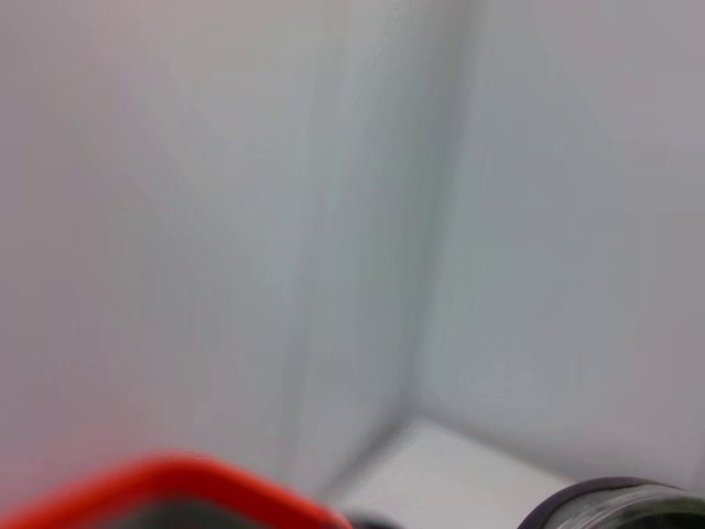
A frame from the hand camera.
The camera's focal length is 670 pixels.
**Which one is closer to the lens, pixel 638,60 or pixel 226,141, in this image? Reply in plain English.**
Of the two, pixel 638,60 and pixel 226,141, the one nearest the camera is pixel 226,141.

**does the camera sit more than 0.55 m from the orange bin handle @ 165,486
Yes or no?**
no

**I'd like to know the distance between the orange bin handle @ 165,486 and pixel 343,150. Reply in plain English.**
Pixel 343,150 lies at a distance from the orange bin handle @ 165,486 of about 0.312 m.

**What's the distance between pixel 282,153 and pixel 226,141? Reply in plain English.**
The distance separating pixel 282,153 and pixel 226,141 is roughly 0.069 m.

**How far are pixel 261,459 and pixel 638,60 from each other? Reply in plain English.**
Taking depth into account, pixel 261,459 and pixel 638,60 are 0.635 m apart.

